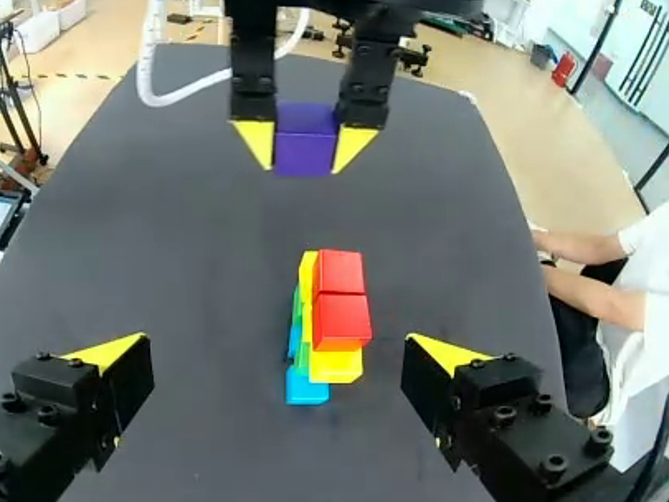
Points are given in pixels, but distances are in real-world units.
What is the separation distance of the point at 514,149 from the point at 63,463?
2389 mm

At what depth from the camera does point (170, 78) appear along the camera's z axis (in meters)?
0.48

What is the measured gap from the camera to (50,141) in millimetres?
1214

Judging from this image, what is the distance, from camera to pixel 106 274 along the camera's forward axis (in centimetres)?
29.6

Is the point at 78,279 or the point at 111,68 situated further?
the point at 111,68

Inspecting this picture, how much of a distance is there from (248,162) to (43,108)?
186.5cm

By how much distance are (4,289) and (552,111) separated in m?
3.55

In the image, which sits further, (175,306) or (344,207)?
(344,207)

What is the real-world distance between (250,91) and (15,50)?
3146 millimetres

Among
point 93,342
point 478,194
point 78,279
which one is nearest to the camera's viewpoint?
point 93,342

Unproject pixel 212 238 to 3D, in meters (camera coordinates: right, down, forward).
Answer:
(-0.127, -0.012, 0.348)

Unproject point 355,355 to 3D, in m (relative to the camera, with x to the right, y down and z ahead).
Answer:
(0.015, 0.070, 0.228)

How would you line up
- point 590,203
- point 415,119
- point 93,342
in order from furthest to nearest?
point 590,203 → point 415,119 → point 93,342

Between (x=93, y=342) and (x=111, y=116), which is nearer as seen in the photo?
(x=93, y=342)

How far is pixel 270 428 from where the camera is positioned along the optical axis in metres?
0.26

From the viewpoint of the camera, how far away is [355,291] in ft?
0.72

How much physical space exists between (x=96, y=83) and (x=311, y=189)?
1.92 m

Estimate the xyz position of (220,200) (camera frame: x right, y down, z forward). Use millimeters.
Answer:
(-128, -56, 377)

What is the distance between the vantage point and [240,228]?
363mm

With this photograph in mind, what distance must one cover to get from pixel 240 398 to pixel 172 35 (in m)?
2.58

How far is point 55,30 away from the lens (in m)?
1.68

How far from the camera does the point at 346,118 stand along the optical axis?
0.16m

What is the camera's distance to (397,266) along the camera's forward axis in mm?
382
